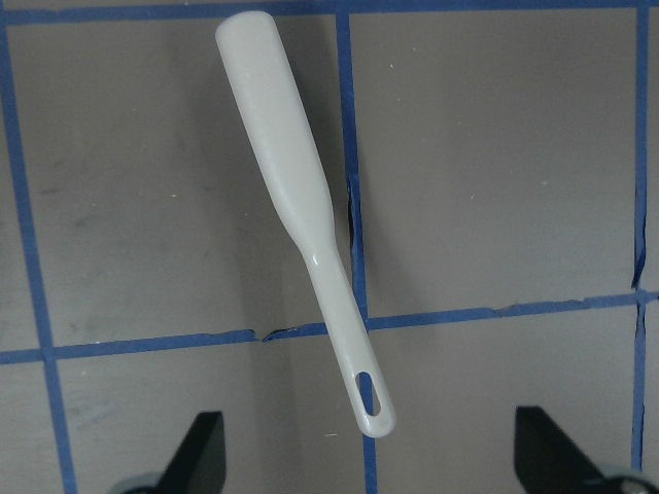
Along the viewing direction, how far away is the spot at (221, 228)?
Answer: Approx. 38 centimeters
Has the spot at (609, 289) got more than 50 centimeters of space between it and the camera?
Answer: Nope
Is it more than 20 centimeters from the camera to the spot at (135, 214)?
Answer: Yep
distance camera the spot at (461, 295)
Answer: Approx. 40 centimeters
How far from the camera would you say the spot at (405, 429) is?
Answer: Approx. 41 centimeters
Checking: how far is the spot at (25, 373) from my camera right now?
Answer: Approx. 38 centimeters
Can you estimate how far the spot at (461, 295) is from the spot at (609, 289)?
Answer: Approx. 13 centimeters
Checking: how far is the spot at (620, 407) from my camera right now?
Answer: Approx. 43 centimeters
